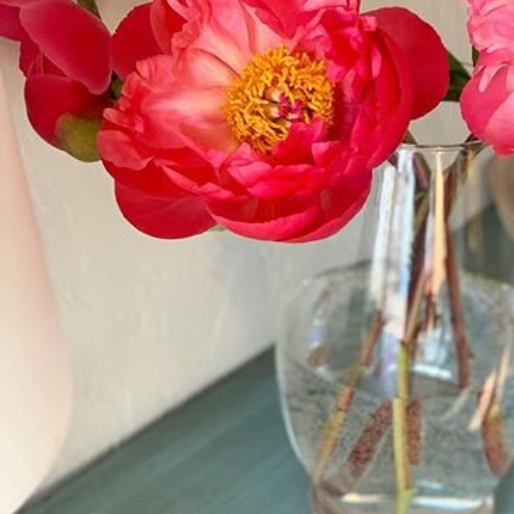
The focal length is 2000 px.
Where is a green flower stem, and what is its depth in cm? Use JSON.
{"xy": [402, 444], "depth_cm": 106.0}
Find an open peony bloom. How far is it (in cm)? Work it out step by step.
Position in the image: (266, 90)
Endpoints: (120, 205), (400, 9)
Apparent span = √((400 − 120)² + (205 − 9)²) = 342 px
Physical span ≈ 14.9 cm
Depth = focal length × physical span ÷ apparent span = 2000 × 14.9 ÷ 342 = 87.1 cm
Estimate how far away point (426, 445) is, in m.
1.067
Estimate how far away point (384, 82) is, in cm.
87.2
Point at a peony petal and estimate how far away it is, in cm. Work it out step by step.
Position in the image: (297, 214)
Endpoints: (222, 225), (365, 200)
Apparent span = √((365 − 222)² + (225 − 200)²) = 145 px
Physical span ≈ 6.3 cm
Depth = focal length × physical span ÷ apparent span = 2000 × 6.3 ÷ 145 = 86.9 cm
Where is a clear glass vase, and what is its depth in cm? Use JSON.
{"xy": [417, 356], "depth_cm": 105.8}
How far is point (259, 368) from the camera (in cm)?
123.8
